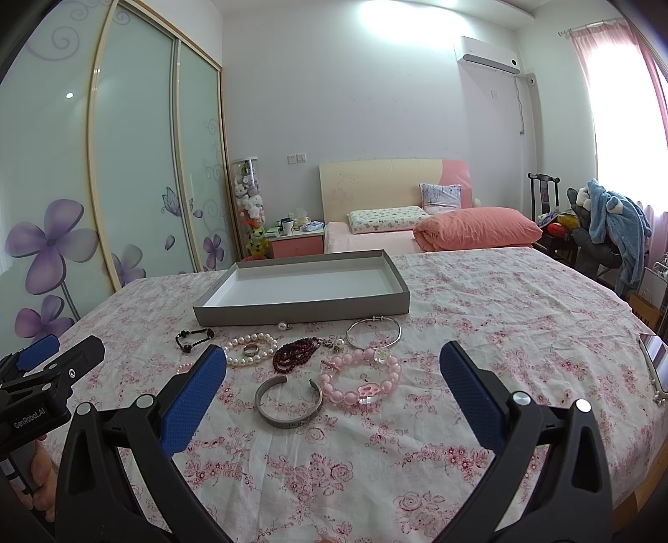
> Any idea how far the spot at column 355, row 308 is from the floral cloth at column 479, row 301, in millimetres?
About 199 millimetres
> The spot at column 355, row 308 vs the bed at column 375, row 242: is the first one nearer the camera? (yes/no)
Yes
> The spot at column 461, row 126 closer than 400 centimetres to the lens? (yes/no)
Yes
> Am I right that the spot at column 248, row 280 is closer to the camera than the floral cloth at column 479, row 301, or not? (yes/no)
No
